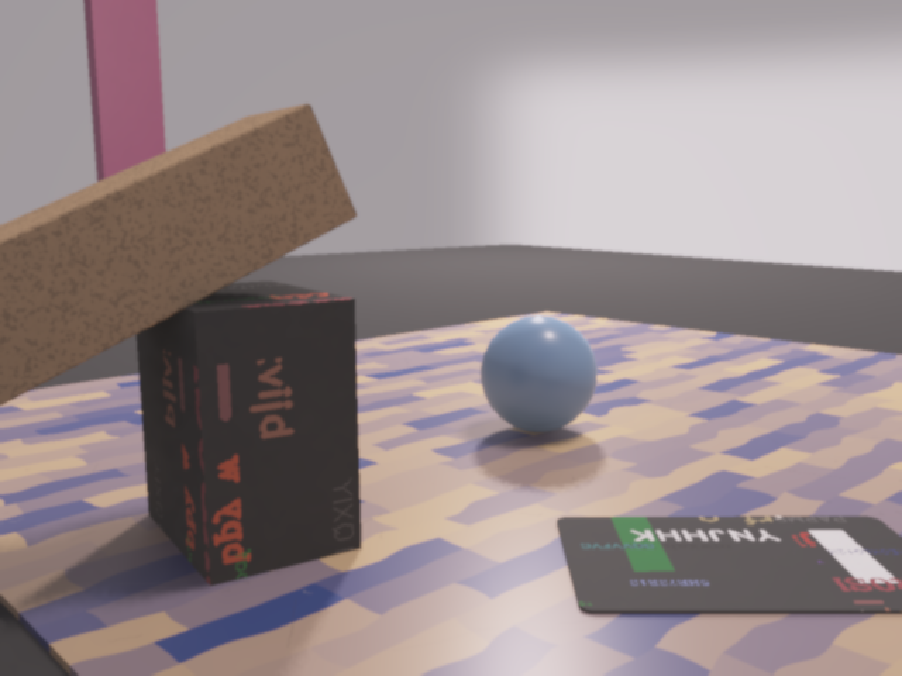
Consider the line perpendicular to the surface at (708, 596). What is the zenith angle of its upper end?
0 degrees.
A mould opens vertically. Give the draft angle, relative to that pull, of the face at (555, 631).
90 degrees.
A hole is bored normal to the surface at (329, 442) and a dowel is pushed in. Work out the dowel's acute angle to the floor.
0 degrees.
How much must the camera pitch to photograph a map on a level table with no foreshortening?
80 degrees.
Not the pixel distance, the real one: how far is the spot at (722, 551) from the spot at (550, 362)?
4in.
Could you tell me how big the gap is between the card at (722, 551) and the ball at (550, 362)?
3in.
